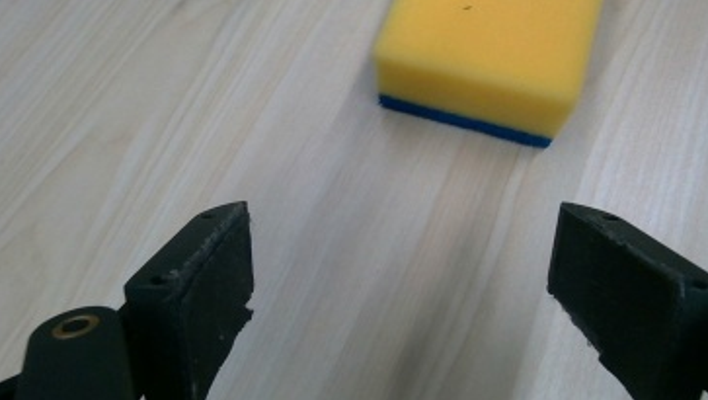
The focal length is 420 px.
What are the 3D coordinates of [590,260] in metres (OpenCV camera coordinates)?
(0.047, 0.012, 0.083)

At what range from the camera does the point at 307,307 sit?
0.15 metres

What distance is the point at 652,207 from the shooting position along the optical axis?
5.85 inches

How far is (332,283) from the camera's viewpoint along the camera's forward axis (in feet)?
0.51

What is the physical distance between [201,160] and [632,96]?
17.6 centimetres

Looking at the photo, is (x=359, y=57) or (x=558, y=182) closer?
(x=558, y=182)

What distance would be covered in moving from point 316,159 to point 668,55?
0.15m

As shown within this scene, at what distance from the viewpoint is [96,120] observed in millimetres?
192

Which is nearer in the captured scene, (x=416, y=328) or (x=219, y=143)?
(x=416, y=328)

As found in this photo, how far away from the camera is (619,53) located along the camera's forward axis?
0.562 ft

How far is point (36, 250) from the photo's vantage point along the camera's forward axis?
0.17 meters

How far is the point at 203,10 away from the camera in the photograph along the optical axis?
0.21 meters

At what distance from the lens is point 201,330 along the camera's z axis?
2.83 inches

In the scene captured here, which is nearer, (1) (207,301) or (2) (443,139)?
(1) (207,301)

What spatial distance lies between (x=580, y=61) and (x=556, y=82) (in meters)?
0.01

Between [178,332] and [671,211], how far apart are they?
0.16m

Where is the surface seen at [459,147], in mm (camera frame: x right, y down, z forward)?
(41, -21, 166)

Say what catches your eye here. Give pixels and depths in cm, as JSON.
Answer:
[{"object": "sponge", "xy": [492, 41], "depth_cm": 13.9}]
